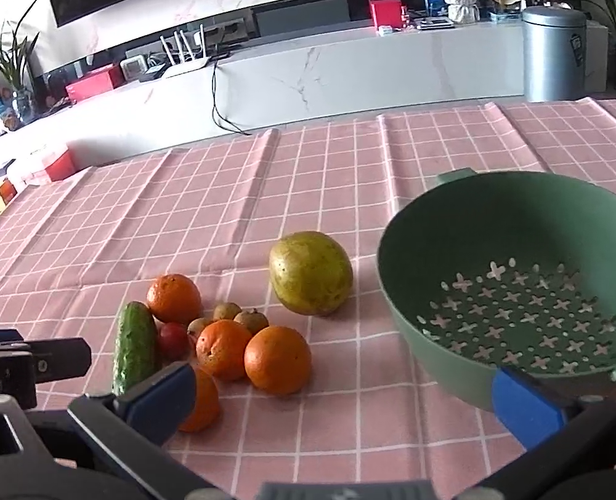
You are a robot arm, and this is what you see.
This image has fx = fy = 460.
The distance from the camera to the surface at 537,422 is 9.4 cm.
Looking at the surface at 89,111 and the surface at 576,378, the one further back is the surface at 89,111.
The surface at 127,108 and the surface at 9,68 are 76.0 cm apart.
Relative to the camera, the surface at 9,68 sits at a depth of 181.3 cm.
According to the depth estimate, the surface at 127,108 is 184.9 cm from the camera.
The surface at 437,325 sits 33.3 cm from the camera.
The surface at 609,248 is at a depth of 29.0 cm.
